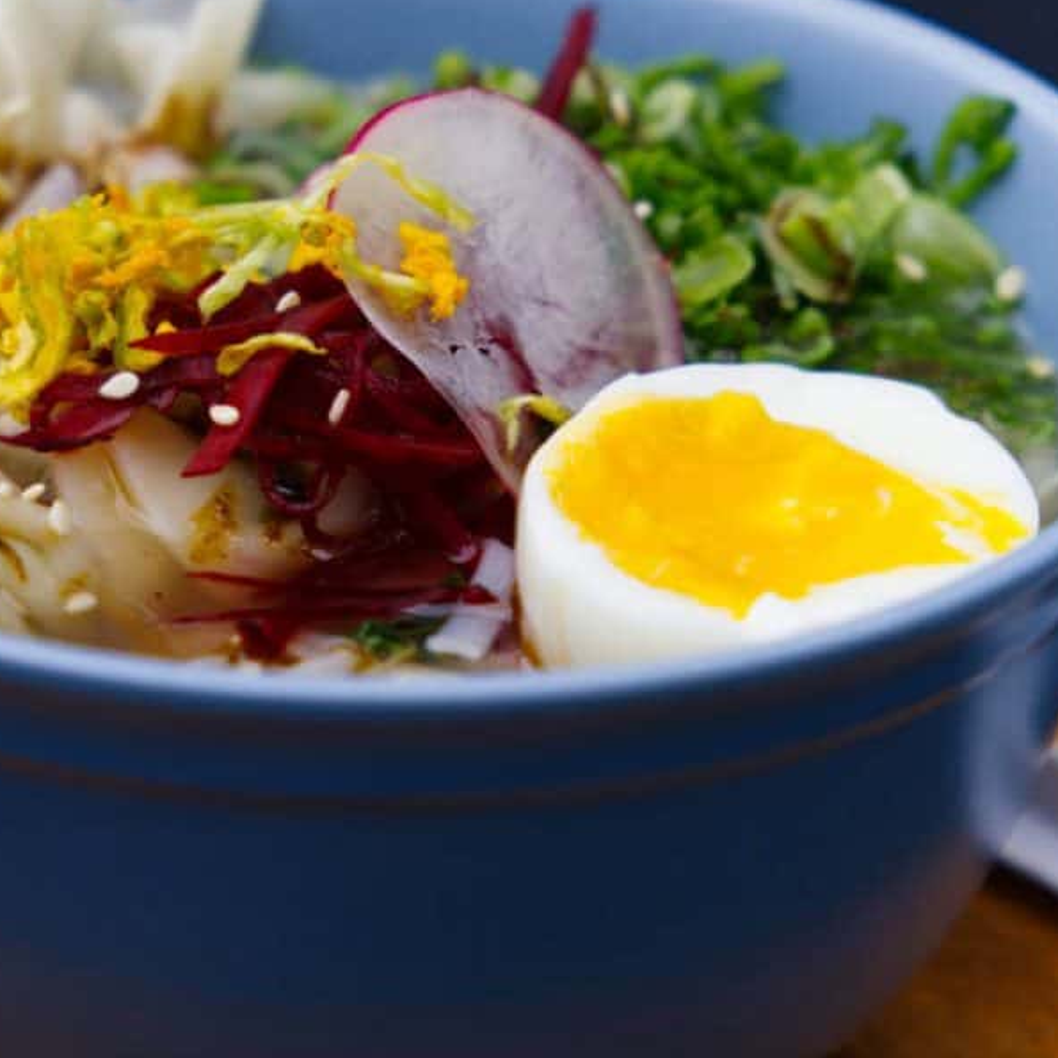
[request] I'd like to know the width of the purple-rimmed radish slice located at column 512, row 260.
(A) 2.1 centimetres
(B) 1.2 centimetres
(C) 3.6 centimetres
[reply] C
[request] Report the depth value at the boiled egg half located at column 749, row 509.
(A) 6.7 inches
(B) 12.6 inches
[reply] B
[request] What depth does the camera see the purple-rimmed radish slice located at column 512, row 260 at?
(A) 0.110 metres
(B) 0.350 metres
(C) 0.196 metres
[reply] B
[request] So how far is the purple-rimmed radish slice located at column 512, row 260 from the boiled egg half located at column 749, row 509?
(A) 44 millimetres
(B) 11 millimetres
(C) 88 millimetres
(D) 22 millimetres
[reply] A
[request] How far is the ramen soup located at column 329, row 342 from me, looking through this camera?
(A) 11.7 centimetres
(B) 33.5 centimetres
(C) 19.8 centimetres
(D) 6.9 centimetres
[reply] B
